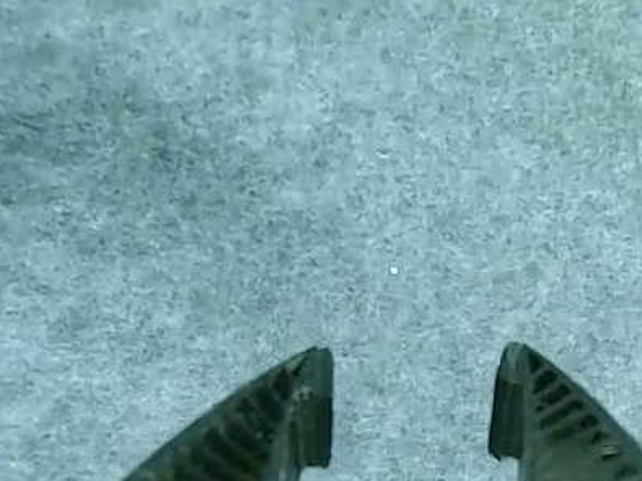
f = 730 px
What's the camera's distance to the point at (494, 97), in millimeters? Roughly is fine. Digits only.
226
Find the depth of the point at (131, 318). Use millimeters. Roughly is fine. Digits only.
213
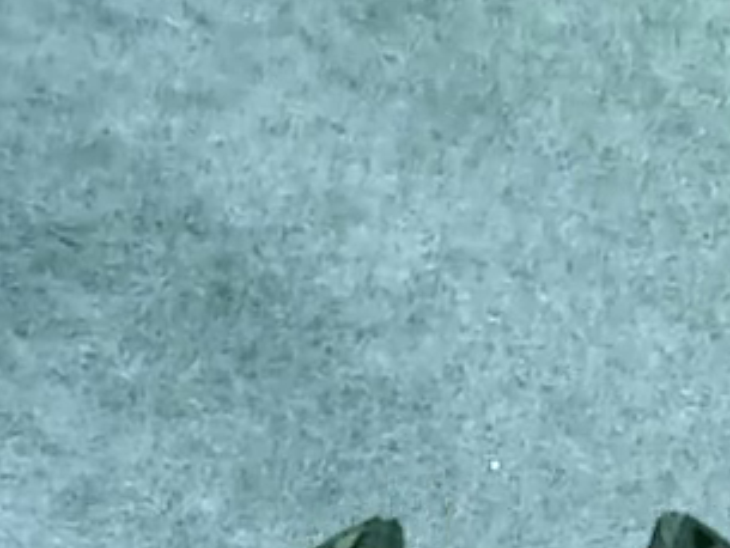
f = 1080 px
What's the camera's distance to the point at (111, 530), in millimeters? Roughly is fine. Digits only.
238
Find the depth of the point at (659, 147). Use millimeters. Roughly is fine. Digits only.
268
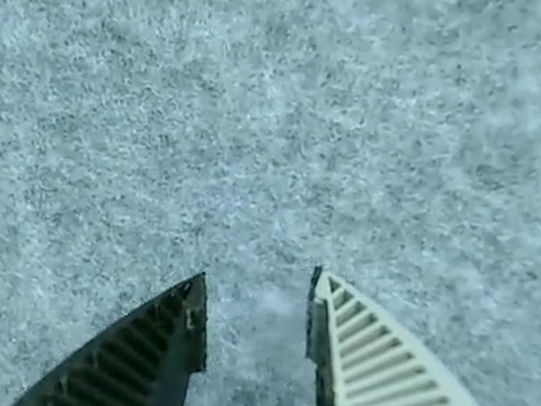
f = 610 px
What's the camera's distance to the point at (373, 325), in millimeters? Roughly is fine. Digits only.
105
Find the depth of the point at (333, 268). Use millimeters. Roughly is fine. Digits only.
130
